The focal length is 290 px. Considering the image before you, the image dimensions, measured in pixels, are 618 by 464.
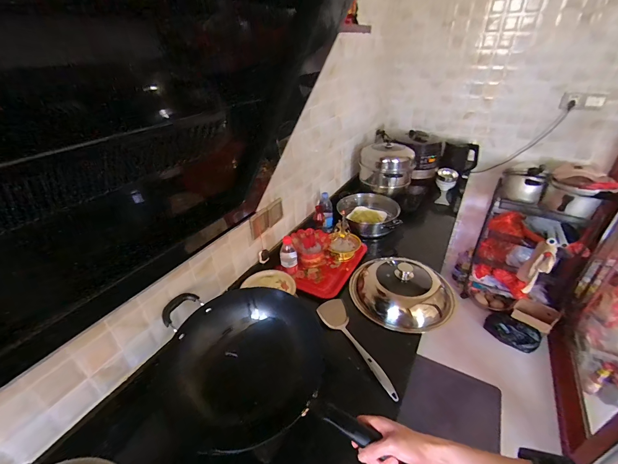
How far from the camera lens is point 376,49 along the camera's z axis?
1561mm

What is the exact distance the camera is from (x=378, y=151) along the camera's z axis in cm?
156.7

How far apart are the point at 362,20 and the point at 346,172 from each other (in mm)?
697

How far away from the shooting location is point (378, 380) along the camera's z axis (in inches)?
30.76

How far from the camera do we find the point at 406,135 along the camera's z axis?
1867 mm

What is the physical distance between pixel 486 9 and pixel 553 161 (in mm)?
902

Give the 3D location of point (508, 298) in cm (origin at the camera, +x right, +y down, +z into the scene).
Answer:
(141.5, 46.8, 206.8)

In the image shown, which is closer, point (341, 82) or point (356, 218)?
point (341, 82)

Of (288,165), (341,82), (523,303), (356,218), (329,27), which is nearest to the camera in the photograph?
(329,27)

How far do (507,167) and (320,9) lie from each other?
1933 millimetres

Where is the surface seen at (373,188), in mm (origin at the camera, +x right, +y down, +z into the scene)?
(350, -238, 1590)

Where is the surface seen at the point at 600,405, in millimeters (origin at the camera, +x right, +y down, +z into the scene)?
(1555, 922, 1558)

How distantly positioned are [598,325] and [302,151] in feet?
6.160

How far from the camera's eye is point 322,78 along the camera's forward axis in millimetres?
1111

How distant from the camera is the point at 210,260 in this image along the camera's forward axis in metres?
0.857

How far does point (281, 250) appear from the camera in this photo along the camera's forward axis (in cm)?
109.5

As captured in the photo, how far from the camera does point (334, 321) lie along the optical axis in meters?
0.944

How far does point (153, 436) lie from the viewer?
650 mm

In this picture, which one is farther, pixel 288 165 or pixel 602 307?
pixel 602 307

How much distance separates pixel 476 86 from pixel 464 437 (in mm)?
1878

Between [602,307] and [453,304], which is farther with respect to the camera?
[602,307]

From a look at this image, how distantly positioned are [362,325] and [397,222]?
24.30 inches

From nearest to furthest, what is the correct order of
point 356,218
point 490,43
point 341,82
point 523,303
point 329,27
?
1. point 329,27
2. point 341,82
3. point 356,218
4. point 490,43
5. point 523,303
